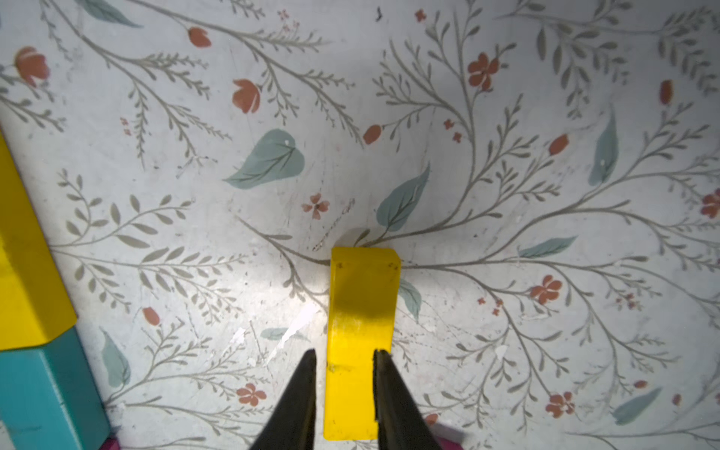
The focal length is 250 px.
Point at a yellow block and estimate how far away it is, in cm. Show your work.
Pixel: (363, 269)
Edge pixels: (328, 343), (391, 346)
Apparent span = sqrt((391 - 328)**2 + (346 - 343)**2) = 63 px
True span ~ 2.8 cm
Distance = focal length * true span / apparent span = 250 * 2.8 / 63 = 11.1 cm
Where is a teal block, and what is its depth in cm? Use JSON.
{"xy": [51, 404], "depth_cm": 10.9}
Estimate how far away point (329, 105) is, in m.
0.103
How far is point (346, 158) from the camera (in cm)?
10.9
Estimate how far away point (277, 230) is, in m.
0.113
